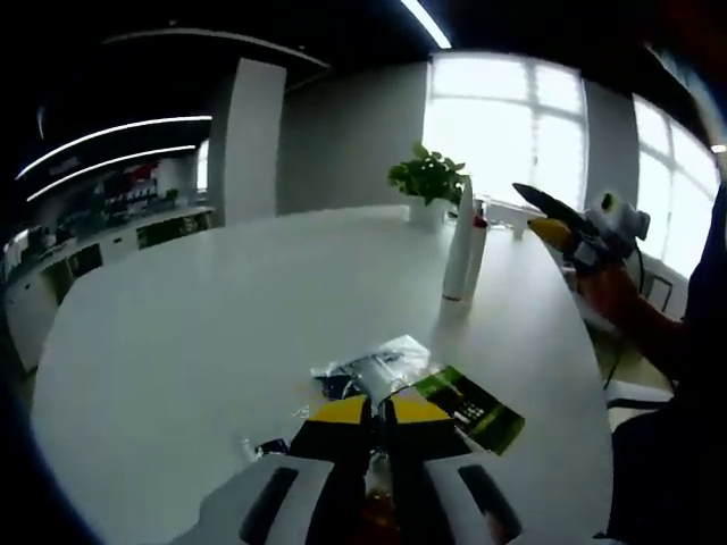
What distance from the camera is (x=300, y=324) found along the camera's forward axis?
0.28 meters

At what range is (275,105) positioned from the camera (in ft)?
7.36

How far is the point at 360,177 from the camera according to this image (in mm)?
2649

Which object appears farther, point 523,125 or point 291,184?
point 291,184

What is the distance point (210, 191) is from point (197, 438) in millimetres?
3061

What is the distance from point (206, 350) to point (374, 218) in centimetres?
93.5

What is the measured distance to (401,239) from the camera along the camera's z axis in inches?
28.04

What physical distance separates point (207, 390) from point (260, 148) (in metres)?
3.02

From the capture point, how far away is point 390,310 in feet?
1.06

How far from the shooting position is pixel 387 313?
0.31 m

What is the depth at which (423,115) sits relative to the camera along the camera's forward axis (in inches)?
81.85

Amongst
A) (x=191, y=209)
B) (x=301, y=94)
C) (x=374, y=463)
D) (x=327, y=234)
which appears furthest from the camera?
(x=301, y=94)

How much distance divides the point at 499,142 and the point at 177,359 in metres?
2.61

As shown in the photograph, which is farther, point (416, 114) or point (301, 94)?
point (301, 94)

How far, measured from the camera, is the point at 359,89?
226.5 cm

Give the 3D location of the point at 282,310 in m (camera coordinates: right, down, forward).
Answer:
(-0.122, 0.035, 0.301)

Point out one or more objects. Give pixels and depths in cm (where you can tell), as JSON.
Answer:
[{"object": "big windows", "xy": [523, 124]}, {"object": "white bench", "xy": [227, 329], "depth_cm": 24.7}]

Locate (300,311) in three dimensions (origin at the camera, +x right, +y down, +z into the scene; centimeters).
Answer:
(-9.6, 3.5, 30.2)
